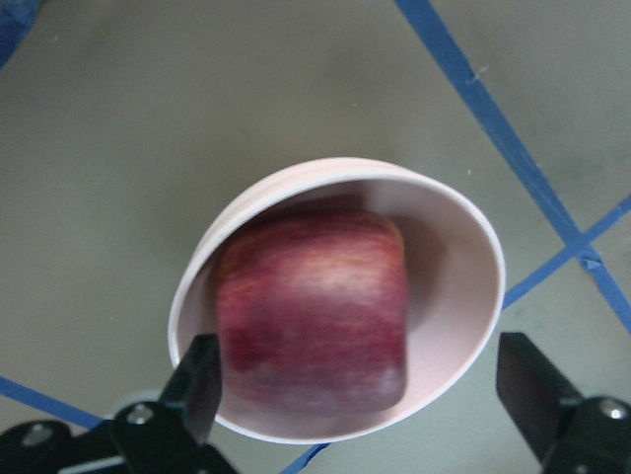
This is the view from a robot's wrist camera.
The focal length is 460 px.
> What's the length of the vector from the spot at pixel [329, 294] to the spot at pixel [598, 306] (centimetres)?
20
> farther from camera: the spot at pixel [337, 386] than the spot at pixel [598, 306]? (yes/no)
No
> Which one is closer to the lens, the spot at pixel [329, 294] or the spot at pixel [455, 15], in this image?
spot at pixel [329, 294]
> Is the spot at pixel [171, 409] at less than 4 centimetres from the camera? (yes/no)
No
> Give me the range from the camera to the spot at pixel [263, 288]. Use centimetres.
15
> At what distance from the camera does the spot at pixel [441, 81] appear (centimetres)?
19
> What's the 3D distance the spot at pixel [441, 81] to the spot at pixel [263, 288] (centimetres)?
11
